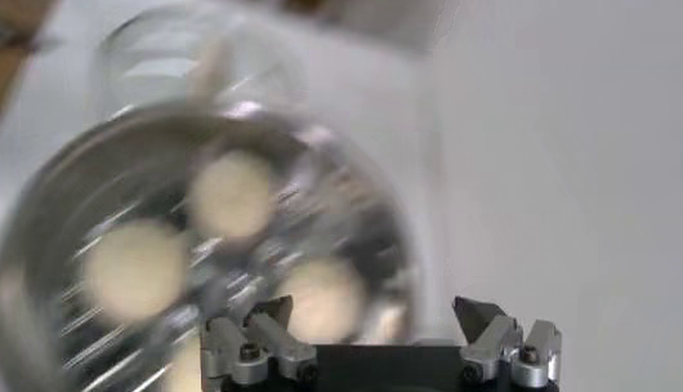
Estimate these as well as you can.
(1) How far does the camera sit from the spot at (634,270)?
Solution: 340 mm
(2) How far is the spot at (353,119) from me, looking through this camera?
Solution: 695 mm
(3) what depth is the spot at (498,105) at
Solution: 579 mm
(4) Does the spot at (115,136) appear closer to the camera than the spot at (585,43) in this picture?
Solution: yep
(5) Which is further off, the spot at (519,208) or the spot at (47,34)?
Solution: the spot at (47,34)
